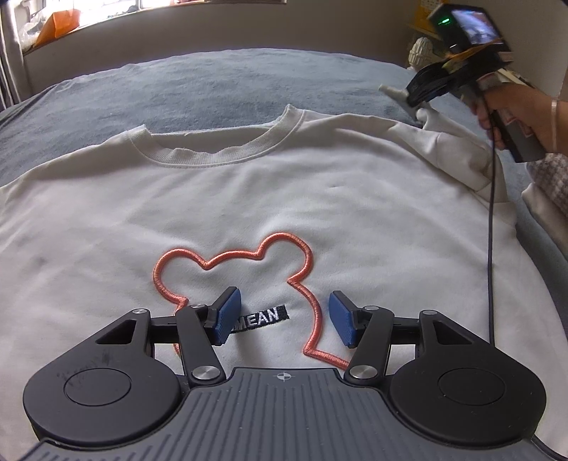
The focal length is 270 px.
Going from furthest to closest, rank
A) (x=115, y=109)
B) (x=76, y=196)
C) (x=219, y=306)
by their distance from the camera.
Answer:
(x=115, y=109) > (x=76, y=196) > (x=219, y=306)

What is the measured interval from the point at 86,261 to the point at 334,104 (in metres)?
0.351

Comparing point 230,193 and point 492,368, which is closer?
point 492,368

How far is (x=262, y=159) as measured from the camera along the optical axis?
0.770 ft

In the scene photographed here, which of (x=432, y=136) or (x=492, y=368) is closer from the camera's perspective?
(x=492, y=368)

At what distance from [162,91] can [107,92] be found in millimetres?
135

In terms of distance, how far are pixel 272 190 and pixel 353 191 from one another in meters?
0.069

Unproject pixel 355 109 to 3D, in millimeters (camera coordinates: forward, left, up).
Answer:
(346, -102, 183)

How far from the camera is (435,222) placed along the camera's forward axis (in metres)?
0.206

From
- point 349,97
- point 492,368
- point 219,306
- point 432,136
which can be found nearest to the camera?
point 492,368

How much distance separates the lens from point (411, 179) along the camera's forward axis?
24.5 centimetres

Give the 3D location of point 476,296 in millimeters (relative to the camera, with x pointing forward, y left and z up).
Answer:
(162, -146, -47)

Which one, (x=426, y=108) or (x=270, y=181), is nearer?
(x=270, y=181)

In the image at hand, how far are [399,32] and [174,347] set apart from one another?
160.6cm

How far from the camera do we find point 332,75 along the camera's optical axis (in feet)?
1.441

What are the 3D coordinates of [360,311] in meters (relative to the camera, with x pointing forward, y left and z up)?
(0.106, -0.032, -0.032)

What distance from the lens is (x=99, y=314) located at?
13.0 centimetres

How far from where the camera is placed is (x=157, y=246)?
0.168 meters

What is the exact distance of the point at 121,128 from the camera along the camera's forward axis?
0.266 metres

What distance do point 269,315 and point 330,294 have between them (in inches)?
1.42

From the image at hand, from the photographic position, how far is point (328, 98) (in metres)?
0.356

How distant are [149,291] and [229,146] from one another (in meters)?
0.154

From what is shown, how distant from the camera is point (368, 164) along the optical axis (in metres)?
0.253
